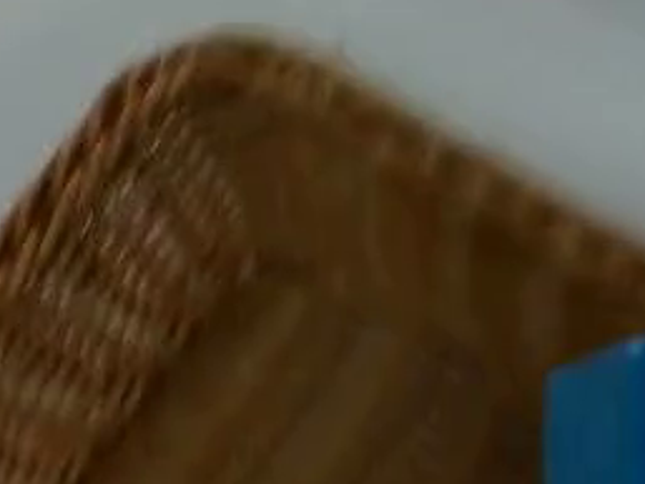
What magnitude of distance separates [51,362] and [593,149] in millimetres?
148

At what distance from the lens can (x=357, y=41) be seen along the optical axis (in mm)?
416

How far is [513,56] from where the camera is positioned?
409 mm

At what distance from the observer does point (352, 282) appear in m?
0.373

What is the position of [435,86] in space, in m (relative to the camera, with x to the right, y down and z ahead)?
(0.030, -0.041, 0.407)

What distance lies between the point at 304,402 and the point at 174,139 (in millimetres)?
74

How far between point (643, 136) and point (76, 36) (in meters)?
0.155

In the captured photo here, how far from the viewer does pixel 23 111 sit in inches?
16.46

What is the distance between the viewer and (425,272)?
1.127 feet

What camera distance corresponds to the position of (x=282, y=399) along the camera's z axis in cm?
37.1

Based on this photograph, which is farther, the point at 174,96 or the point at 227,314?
the point at 227,314

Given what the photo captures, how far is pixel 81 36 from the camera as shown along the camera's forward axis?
0.427m

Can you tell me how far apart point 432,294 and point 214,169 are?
0.058 meters

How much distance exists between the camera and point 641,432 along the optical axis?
0.102 m

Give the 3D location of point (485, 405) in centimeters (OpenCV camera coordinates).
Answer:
(3.9, 3.9, 36.4)

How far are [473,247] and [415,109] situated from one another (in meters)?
0.093

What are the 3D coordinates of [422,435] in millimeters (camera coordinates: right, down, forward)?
(24, 46, 363)

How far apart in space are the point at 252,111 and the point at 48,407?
8.3 centimetres

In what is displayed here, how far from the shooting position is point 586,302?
303 mm
